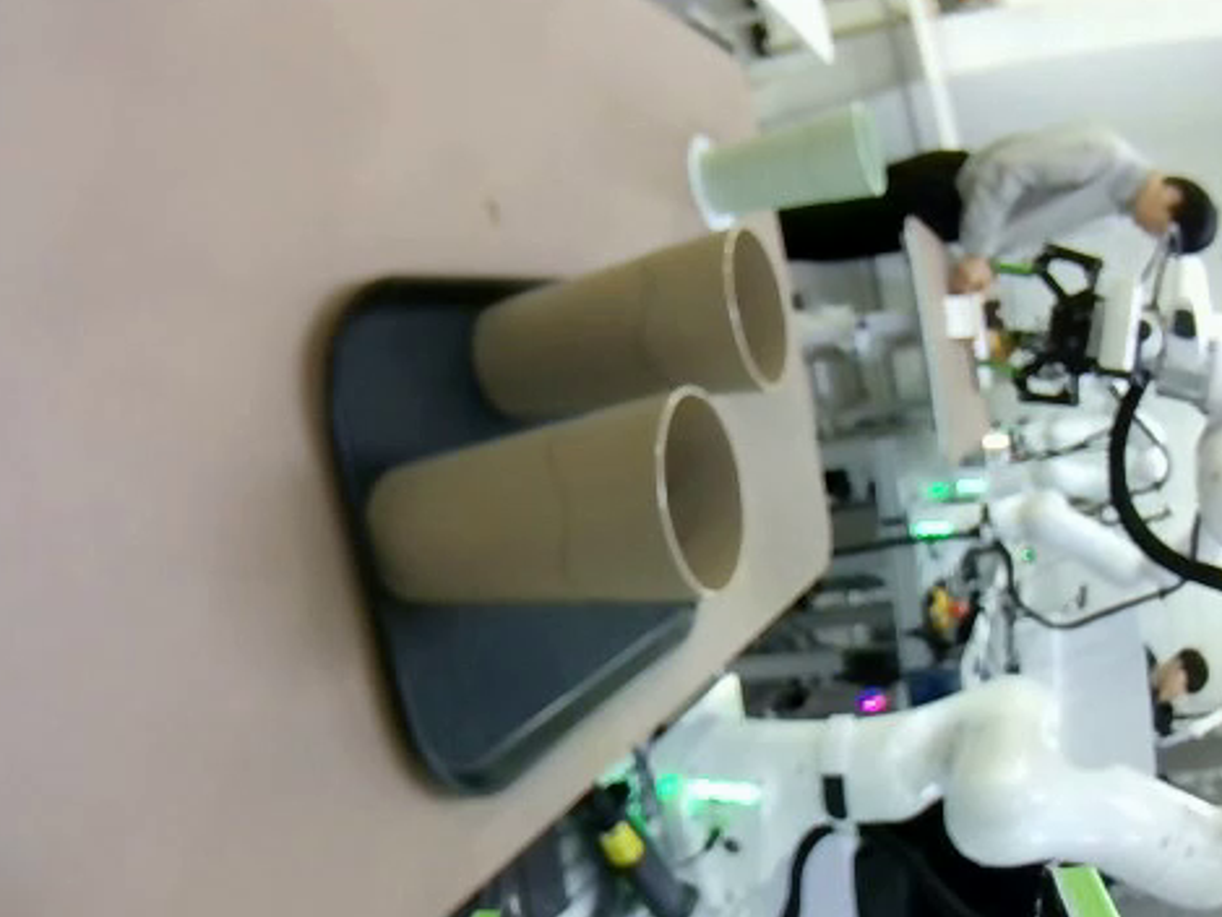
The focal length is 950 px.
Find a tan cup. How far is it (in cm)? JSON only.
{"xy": [613, 504], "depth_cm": 35.2}
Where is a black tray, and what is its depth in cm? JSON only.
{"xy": [491, 681], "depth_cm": 49.5}
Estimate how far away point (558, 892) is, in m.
0.750
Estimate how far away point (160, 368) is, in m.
0.318
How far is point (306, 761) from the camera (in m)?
0.373
